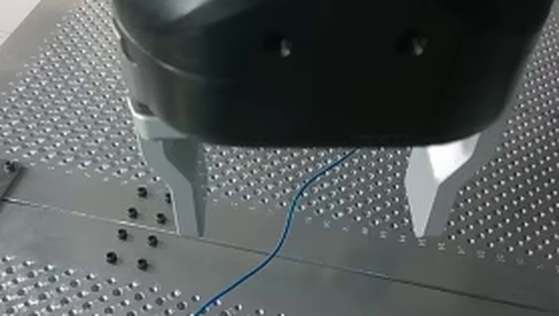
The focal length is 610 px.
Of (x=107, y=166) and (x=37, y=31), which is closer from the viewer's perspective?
(x=107, y=166)

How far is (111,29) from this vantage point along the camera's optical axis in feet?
2.80

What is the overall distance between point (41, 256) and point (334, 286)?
10.95 inches

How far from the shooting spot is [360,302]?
567 mm

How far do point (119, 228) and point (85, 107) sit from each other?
0.649 feet

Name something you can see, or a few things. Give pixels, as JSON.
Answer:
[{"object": "thin blue cable", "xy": [254, 272]}]

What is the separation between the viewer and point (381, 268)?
1.966 feet

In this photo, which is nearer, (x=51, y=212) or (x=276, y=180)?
(x=51, y=212)

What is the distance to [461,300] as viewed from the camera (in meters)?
0.58

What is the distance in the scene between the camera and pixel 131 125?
71.4 cm

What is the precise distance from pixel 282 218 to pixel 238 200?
0.05 m

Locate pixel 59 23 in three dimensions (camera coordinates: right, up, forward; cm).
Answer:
(-30.3, 18.5, 85.2)

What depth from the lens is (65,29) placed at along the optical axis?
843 mm

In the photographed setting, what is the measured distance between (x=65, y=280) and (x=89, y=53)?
1.202ft

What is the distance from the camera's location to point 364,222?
0.64m

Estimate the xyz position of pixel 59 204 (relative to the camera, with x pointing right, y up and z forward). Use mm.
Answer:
(-223, -47, 612)

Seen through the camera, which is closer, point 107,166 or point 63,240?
point 63,240

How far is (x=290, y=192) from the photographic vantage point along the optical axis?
2.180ft
